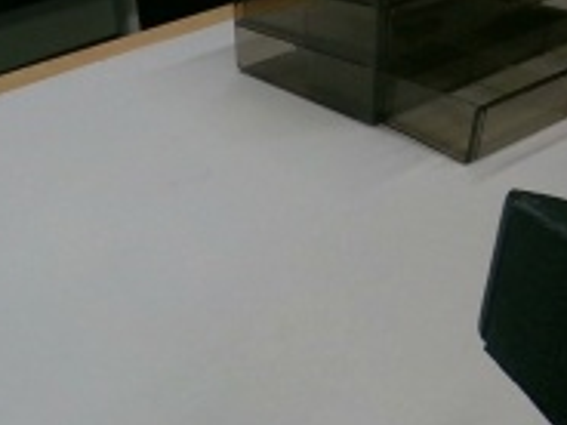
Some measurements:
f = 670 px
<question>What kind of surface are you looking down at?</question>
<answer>It is a plain, pale tabletop with a wood-coloured edge.</answer>
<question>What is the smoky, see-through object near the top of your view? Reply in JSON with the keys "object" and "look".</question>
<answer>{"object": "tray or drawer organizer", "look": "smoky, see-through plastic"}</answer>
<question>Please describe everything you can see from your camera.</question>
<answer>I see a mostly empty, pale tabletop with a light wood-coloured edge at the upper left. A smoky, see-through plastic organizer sits near the top, toward the right. A dark object, cut off by the frame, comes in at the lower right, and the area beyond the table is dark.</answer>
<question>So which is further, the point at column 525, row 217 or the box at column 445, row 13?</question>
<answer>The box at column 445, row 13.</answer>
